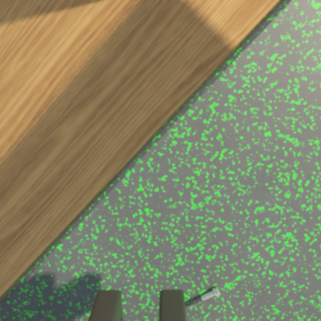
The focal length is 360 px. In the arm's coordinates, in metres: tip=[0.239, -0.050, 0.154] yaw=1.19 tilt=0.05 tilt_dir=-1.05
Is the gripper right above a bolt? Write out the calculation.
Bolt: at (203, 297)
Going straight down, the gripper lands at: (151, 242)
Offset right in the picture ≈ 0.029 m
Offset up in the picture ≈ -0.032 m
Picture right, in the arm's axes = (cos(yaw), sin(yaw)) = (cos(1.19), sin(1.19)) = (0.372, 0.928)
Picture up, in the arm's axes = (-sin(yaw), cos(yaw)) = (-0.928, 0.372)
Move = offset right · picture right + offset up · picture up = 0.029 · (0.372, 0.928) + (-0.032) · (-0.928, 0.372) = (0.040, 0.015) m
Goal = tip + move = (0.239, -0.050) + (0.040, 0.015) = (0.279, -0.035) m
Distance to move = √(0.040² + 0.015²) = 0.043 m
Lined up (within 0.02 m)? 0.043 ≥ 0.02, so no
